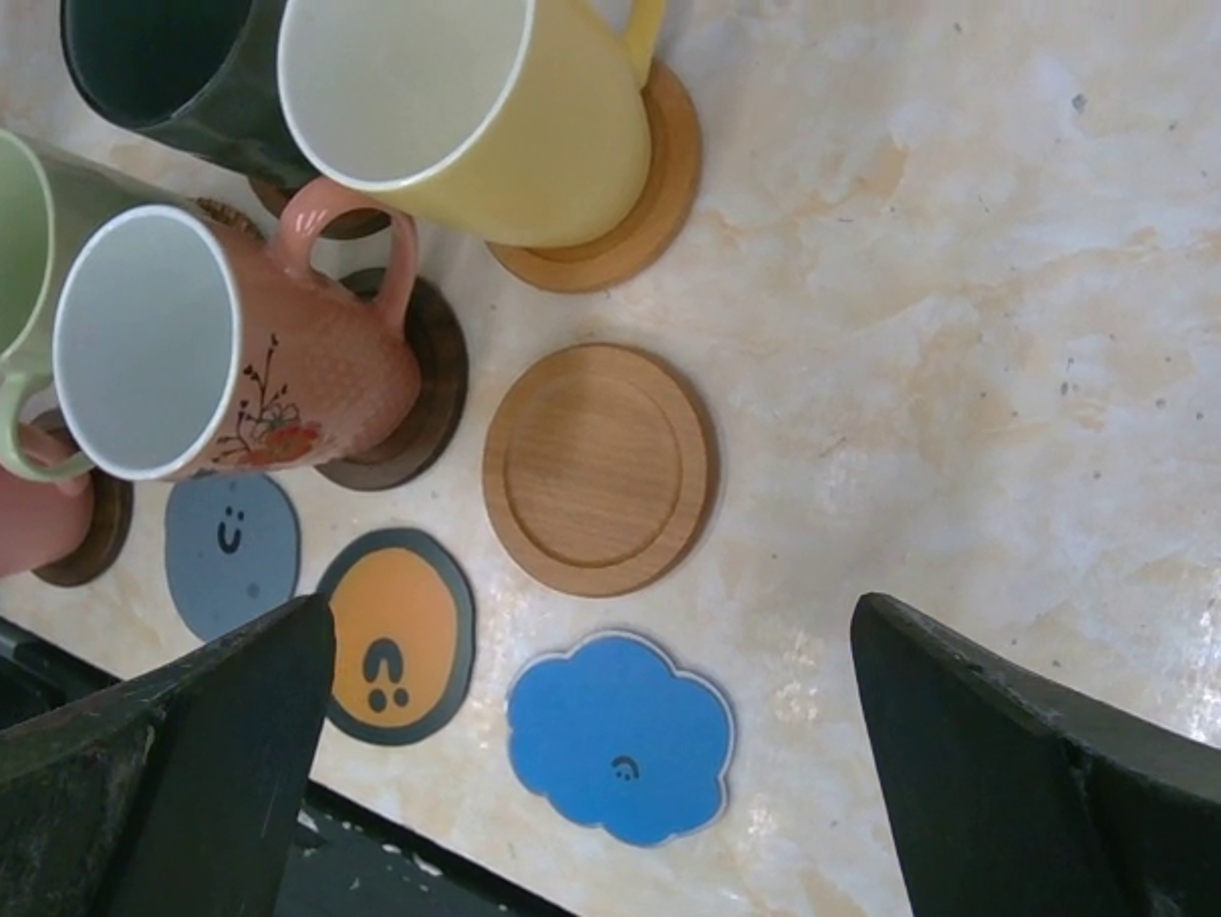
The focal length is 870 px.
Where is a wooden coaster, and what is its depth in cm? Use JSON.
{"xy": [599, 448], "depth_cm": 31.0}
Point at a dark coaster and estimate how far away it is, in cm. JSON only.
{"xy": [379, 468], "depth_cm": 34.9}
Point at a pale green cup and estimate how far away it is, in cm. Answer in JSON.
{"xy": [19, 200], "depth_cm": 34.4}
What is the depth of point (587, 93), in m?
0.234
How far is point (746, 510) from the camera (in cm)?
29.4
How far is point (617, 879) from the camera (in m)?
0.313
